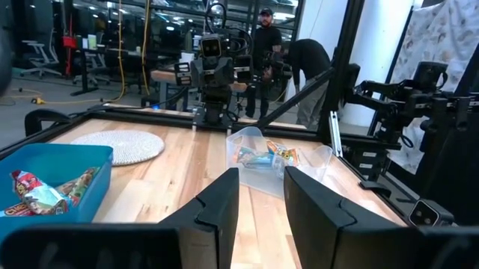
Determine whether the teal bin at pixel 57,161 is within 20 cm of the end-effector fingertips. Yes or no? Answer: No
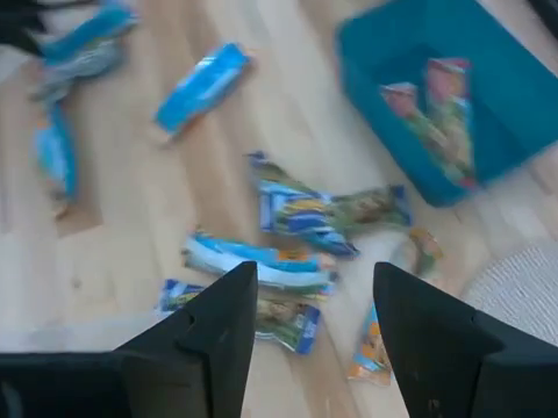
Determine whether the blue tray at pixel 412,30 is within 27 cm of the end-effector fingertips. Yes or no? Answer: No
